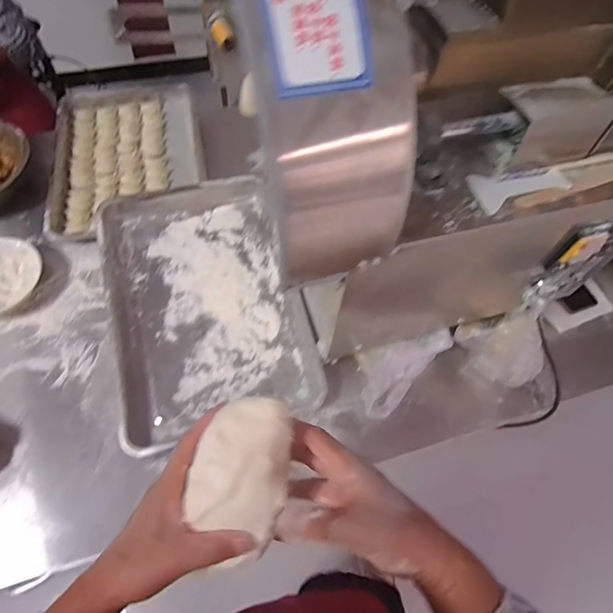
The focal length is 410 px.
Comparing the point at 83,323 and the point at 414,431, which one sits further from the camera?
the point at 83,323

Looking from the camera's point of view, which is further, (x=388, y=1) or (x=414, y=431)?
(x=414, y=431)

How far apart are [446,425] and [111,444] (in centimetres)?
58.9

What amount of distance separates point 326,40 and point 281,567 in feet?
3.120

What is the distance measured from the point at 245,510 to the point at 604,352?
840mm

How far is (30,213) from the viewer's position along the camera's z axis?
0.916 m

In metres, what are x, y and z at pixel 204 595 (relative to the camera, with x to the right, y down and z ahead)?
(-0.195, 0.554, 0.785)

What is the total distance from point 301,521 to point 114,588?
14.9 cm

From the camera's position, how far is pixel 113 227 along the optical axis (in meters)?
0.810

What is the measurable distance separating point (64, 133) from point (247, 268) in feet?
2.106

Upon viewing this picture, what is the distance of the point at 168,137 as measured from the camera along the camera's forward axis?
1080 millimetres

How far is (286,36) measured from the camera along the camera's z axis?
1.011 ft

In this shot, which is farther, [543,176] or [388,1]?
[543,176]

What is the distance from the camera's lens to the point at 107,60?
201.3 cm

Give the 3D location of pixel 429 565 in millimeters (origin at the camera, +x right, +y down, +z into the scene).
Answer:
(80, 170, 268)

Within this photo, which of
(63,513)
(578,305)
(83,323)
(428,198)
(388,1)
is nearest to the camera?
(388,1)

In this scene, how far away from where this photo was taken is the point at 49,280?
2.836ft

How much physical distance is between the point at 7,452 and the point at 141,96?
943 mm

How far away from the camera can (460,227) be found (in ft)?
1.574

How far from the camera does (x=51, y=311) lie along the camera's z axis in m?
0.822

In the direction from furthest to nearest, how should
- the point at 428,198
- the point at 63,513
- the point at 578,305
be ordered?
the point at 578,305 > the point at 63,513 > the point at 428,198

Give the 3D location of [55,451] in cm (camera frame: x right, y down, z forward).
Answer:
(-41.9, 24.2, 68.4)

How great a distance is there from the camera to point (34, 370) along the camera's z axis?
0.749m
